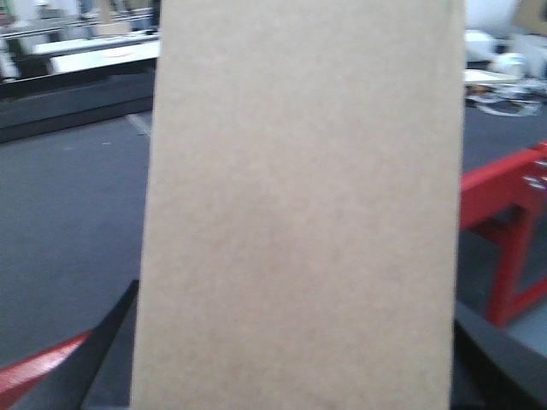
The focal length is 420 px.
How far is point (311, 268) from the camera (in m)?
0.074
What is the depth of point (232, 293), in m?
0.075
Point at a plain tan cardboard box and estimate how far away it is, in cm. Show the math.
Pixel: (299, 189)
Edges: (147, 197), (457, 212)
Size in the image = sqrt((457 - 147)**2 + (212 - 197)**2) = 310 px
Physical size ~ 5.6 cm
Depth = focal length * physical size / size in the image = 420 * 5.6 / 310 = 7.6 cm
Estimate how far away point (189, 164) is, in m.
0.076
